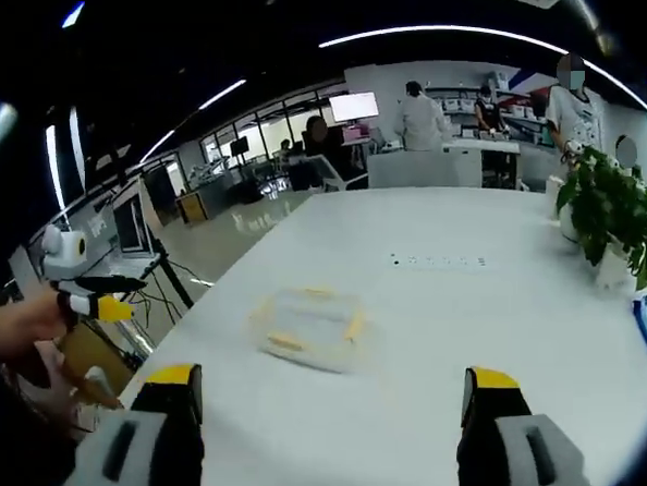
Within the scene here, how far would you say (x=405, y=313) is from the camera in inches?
15.07

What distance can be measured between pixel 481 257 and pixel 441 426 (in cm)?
40.0

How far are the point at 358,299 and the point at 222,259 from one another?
2.519 m

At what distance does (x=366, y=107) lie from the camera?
245.9cm

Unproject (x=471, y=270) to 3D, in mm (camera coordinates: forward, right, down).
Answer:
(427, 325, 57)

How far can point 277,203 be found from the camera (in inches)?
160.10

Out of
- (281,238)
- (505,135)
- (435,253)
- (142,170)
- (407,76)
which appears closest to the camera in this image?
(435,253)

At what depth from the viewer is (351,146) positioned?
8.424ft

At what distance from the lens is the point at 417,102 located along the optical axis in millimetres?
1770

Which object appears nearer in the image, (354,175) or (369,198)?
(369,198)

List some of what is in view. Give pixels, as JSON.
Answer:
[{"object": "potted plant", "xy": [614, 222]}]

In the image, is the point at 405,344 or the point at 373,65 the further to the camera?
the point at 373,65

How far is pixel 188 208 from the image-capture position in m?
4.491

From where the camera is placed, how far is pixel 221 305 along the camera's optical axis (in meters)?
0.530

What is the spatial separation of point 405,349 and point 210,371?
1.173ft

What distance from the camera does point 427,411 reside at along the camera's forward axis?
21.7 cm

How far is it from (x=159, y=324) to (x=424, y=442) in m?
2.424

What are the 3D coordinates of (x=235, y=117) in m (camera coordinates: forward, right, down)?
(4.928, -2.245, -3.247)
